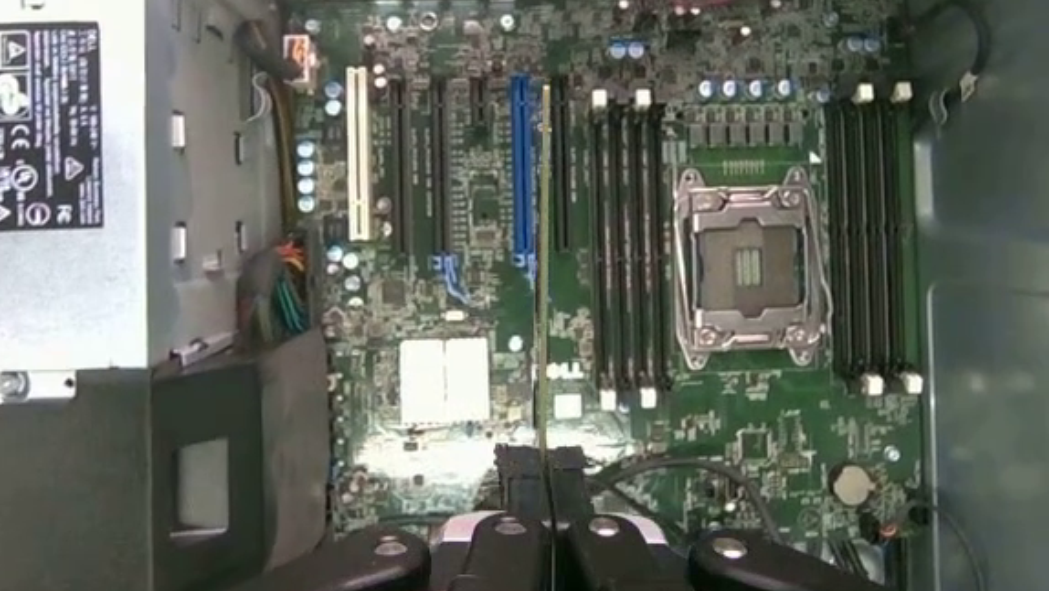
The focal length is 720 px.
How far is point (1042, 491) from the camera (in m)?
0.293
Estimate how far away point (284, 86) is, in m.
0.351
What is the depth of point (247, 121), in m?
0.323
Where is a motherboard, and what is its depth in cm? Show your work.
Position in the image: (656, 171)
Edges: (311, 267), (911, 244)
Size in the image = sqrt((911 - 311)^2 + (267 - 244)^2) = 600 px
Physical size: about 31.2 cm
Depth = focal length * physical size / size in the image = 720 * 31.2 / 600 = 37.4 cm
